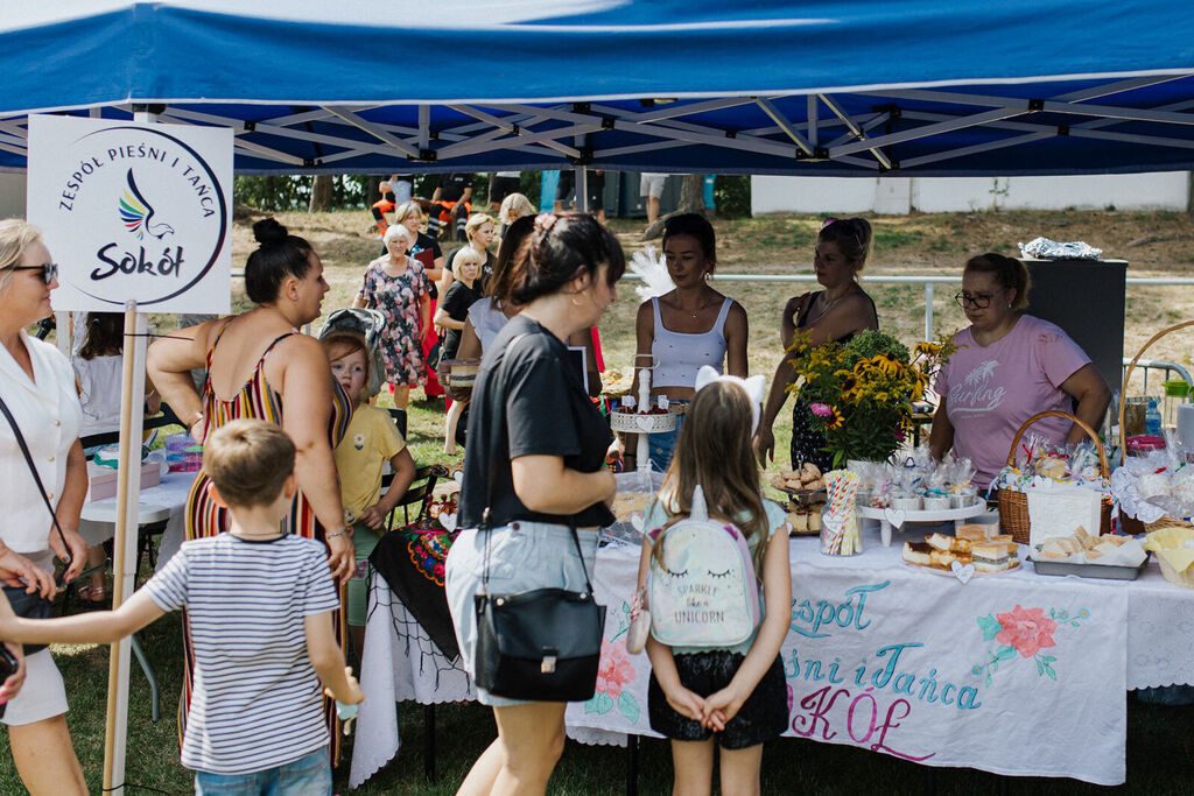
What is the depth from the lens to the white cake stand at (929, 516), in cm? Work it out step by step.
Edge pixels: (858, 516), (987, 508)
Physical size across the line of sight ≈ 34.2 cm
Apparent size = √((987 - 858)² + (516 - 508)²) = 129 px
Focal length ≈ 1150 px
Distance = focal length · physical size / apparent size = 1150 · 34.2 / 129 = 304.9 cm
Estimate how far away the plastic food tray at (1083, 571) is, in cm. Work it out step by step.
Edge pixels: (1035, 570), (1143, 570)
Physical size across the line of sight ≈ 26.9 cm
Apparent size = 1143 - 1035 = 108 px
Distance = focal length · physical size / apparent size = 1150 · 26.9 / 108 = 286.4 cm
